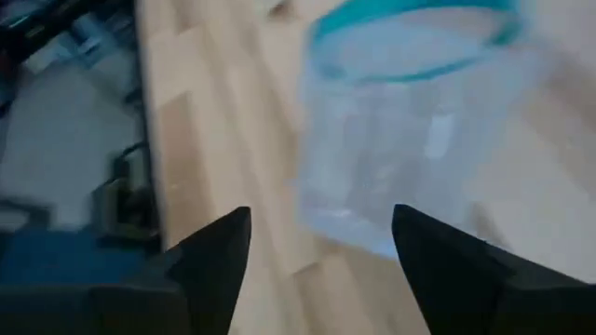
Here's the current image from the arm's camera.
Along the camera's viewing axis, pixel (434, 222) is 3.5 inches out.
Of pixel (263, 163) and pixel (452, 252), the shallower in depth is pixel (452, 252).
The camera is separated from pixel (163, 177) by 11.2 inches.
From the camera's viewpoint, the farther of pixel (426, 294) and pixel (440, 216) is pixel (440, 216).
